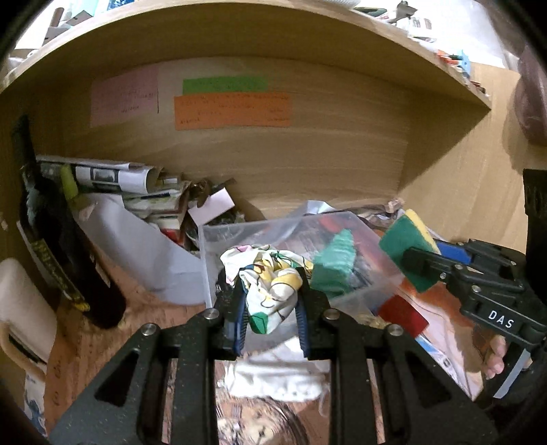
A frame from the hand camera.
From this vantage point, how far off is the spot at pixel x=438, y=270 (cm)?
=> 11.3 cm.
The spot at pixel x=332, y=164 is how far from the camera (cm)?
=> 42.1 cm.
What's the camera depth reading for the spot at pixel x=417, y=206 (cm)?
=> 43.1 cm.
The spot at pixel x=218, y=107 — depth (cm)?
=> 31.1 cm.
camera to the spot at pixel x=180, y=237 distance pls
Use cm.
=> 31.2 cm.
